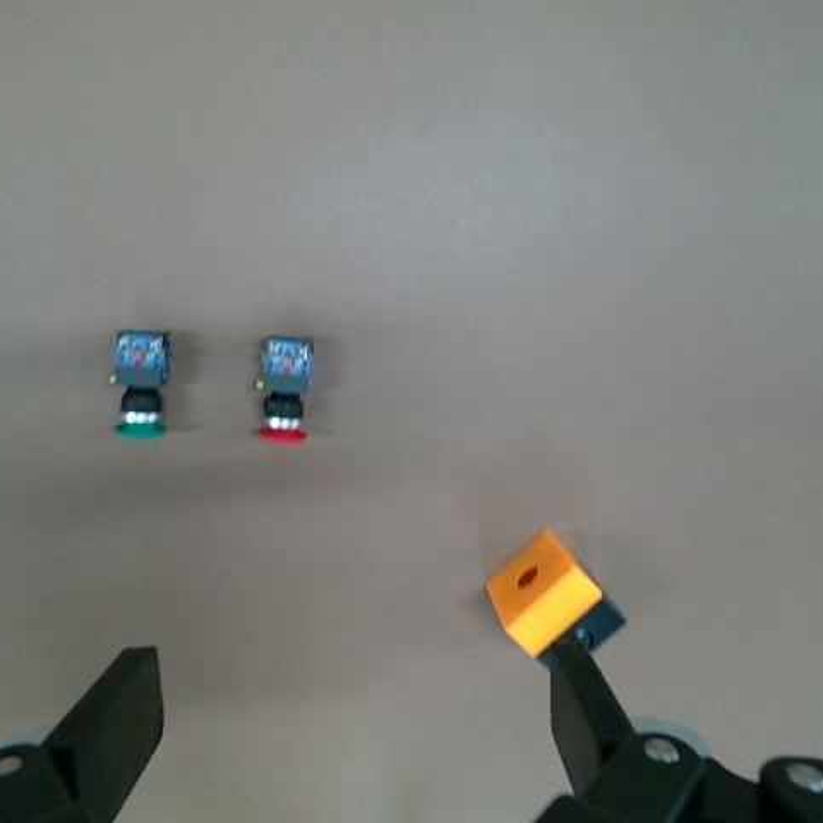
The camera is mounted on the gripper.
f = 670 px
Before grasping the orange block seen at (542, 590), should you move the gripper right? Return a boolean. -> true
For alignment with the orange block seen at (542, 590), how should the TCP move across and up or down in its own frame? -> right 121 millimeters and down 111 millimeters
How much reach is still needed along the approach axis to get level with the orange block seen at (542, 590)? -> approx. 322 millimeters
